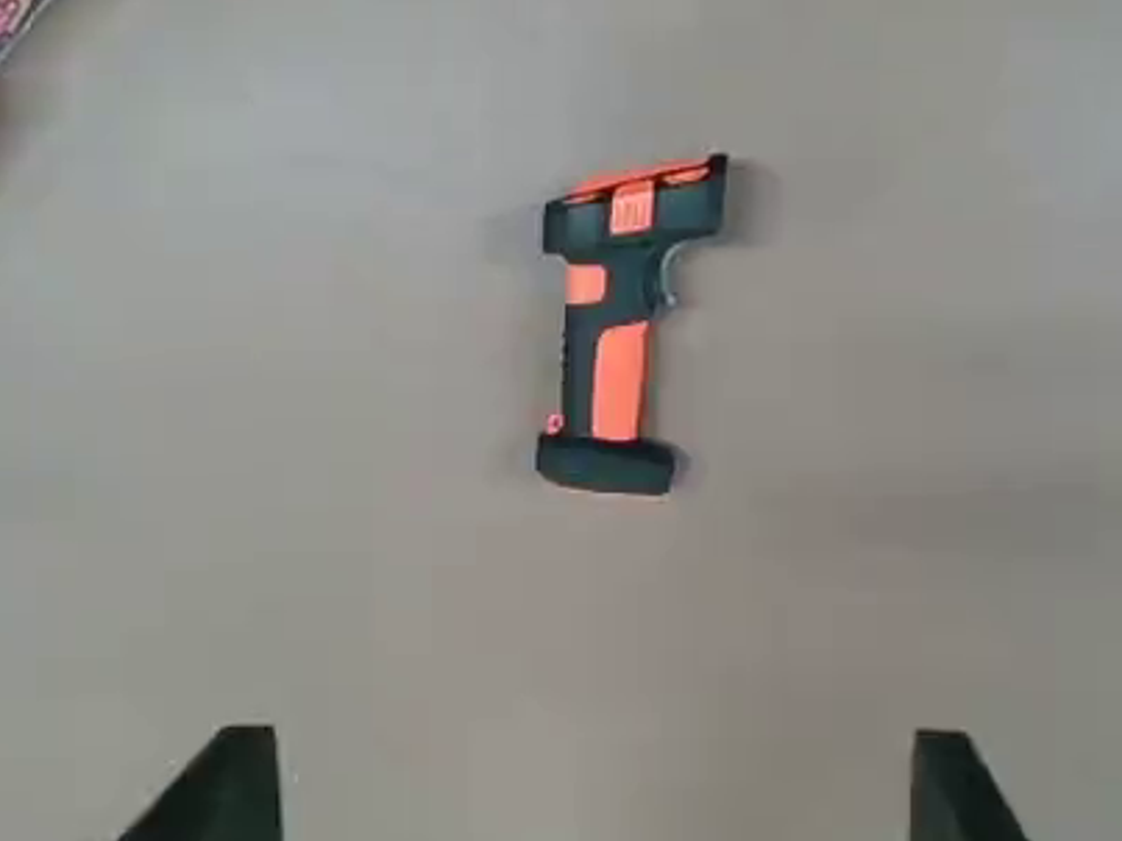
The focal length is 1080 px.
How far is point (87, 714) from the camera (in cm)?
68.2
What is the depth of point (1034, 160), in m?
0.61
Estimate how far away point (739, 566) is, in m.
0.65
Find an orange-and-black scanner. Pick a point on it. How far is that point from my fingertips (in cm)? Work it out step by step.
Where the fingertips would meet: at (601, 747), depth ≈ 15.6 cm
Orange-and-black scanner: at (619, 226), depth ≈ 60.7 cm
Forward = object depth − fingertip depth = 60.7 − 15.6 = 45.1 cm
Right of the fingertips ≈ -1.4 cm
Down from the fingertips ≈ -14.6 cm
Total distance = √(forward² + right² + down²) = √(45.1² + (-1.4)² + (-14.6)²) = 47.4 cm
